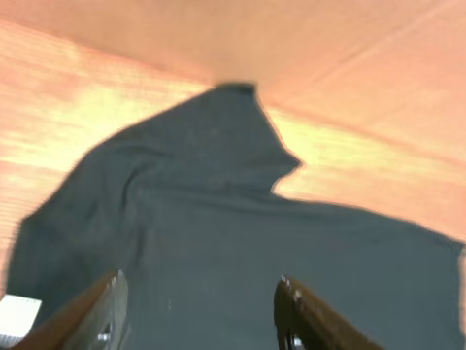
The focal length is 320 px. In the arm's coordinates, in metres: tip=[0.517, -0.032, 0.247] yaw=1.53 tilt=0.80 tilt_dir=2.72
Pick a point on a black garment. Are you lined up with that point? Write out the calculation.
Black garment: pixel (164, 212)
Spot straight below the gripper: (112, 269)
Gap right in the image ≈ 0.051 m
Gap up in the image ≈ 0.063 m
Image right, in the arm's axes = (cos(yaw), sin(yaw)) = (cos(1.53), sin(1.53)) = (0.041, 0.999)
Image up, in the arm's axes = (-sin(yaw), cos(yaw)) = (-0.999, 0.041)
Move = gap right * image right + gap up * image up = 0.051 * (0.041, 0.999) + 0.063 * (-0.999, 0.041) = (-0.061, 0.054) m
New position = tip + move = (0.517, -0.032) + (-0.061, 0.054) = (0.456, 0.022) m
Distance to move = sqrt((-0.061)^2 + 0.054^2) = 0.081 m
Lined up (within 0.02 m)? 0.081 >= 0.02, so no
